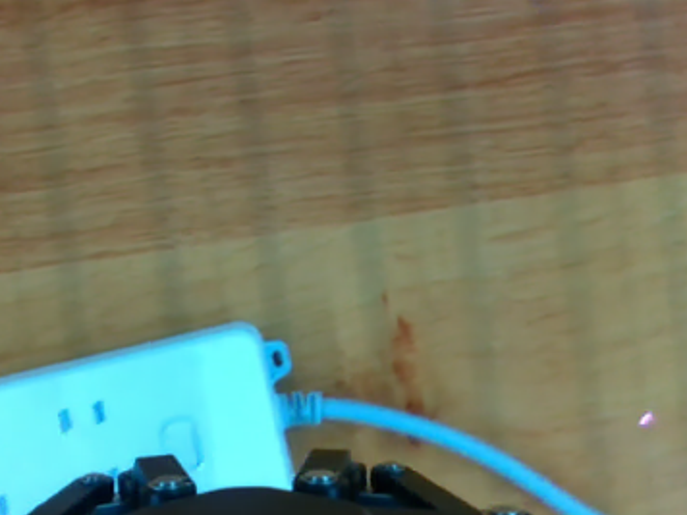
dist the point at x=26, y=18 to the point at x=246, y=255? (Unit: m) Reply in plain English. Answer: The distance from the point at x=26, y=18 to the point at x=246, y=255 is 0.127 metres.
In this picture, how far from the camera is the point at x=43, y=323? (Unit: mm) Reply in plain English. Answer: Relative to the camera, the point at x=43, y=323 sits at a depth of 338 millimetres.
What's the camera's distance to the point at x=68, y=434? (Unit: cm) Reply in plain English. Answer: The point at x=68, y=434 has a depth from the camera of 31.4 centimetres.
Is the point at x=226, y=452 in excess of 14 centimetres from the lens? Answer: Yes.
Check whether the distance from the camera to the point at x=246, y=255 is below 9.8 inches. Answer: No.
